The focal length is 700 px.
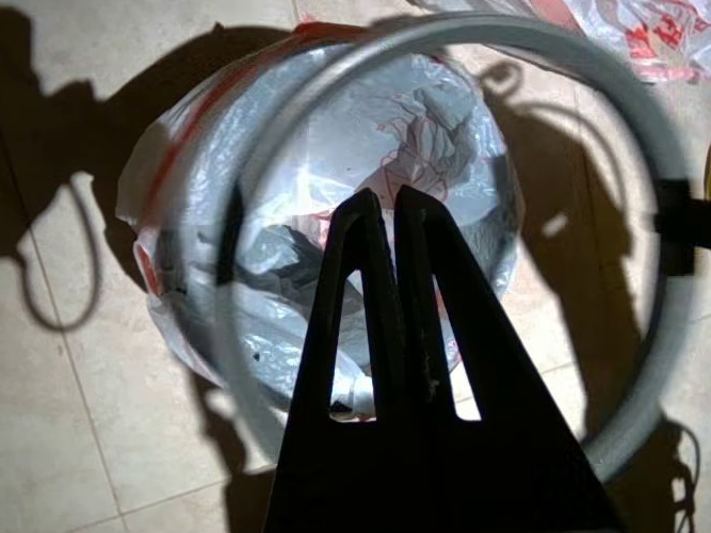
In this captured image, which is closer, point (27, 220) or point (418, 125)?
point (418, 125)

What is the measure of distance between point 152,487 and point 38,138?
37.8 centimetres

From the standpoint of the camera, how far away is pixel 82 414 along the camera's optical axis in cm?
69.3

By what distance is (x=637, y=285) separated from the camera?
885 mm

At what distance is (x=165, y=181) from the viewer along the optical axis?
1.298 feet

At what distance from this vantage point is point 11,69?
2.038 ft

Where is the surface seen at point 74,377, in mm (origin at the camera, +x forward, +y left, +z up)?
(685, 286, -112)

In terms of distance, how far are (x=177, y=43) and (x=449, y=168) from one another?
0.33m

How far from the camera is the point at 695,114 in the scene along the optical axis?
0.84 m

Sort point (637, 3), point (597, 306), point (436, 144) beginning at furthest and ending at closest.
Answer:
point (597, 306), point (637, 3), point (436, 144)

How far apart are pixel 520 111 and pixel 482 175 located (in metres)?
0.39

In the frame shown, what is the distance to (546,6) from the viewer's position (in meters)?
0.62

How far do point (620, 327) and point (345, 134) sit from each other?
526 mm

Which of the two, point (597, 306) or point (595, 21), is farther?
point (597, 306)

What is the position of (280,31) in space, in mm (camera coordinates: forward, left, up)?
(693, 79, 240)

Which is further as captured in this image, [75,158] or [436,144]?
[75,158]

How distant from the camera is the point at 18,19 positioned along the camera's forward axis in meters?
0.62

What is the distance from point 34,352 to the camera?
669 mm

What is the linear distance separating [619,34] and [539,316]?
35.0cm

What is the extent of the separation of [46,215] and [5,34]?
0.563 feet

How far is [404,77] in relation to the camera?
17.72 inches

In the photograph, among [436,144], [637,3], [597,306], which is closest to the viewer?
[436,144]

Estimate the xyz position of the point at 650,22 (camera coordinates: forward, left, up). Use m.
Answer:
(0.632, -0.267, 0.223)
